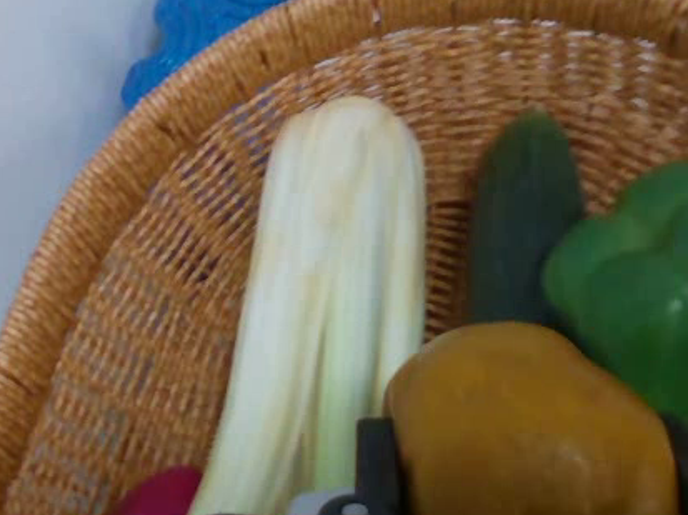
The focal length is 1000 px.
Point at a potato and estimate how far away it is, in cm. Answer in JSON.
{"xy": [540, 470], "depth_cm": 16.6}
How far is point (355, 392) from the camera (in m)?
0.311
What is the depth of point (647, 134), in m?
0.342
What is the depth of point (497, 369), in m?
0.185
